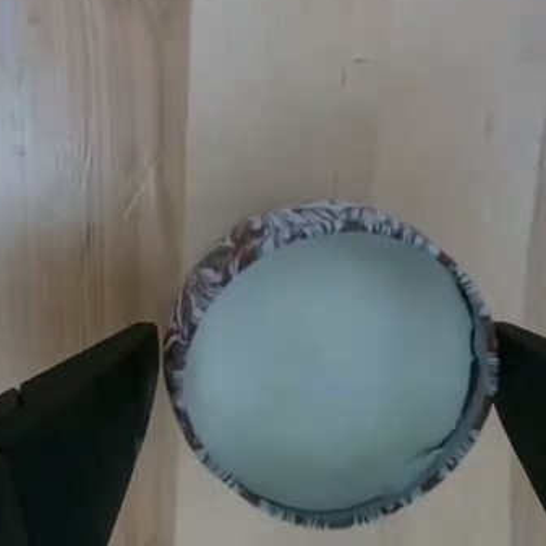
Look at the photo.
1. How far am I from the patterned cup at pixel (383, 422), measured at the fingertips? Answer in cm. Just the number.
2.0
